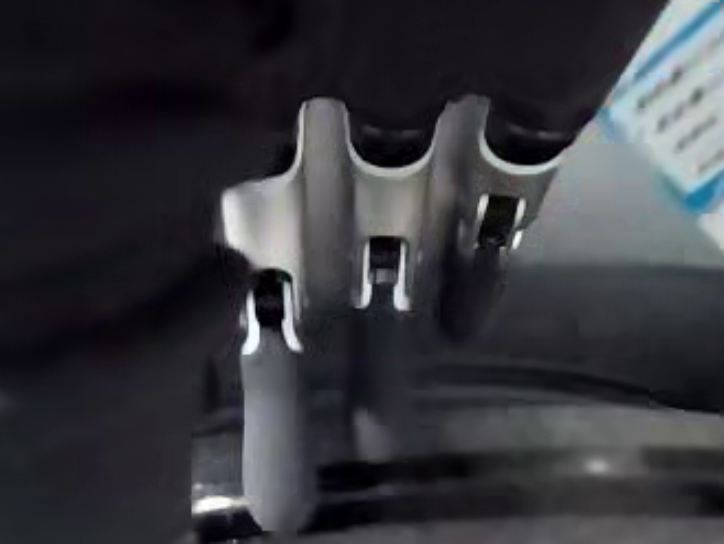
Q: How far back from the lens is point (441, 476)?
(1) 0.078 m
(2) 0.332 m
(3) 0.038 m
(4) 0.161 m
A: 4
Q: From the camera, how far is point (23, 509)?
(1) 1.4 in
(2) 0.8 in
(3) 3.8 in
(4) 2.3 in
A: 4
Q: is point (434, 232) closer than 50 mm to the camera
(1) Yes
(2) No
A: 2
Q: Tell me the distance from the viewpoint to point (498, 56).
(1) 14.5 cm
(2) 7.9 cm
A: 2
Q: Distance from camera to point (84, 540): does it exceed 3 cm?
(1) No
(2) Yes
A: 2
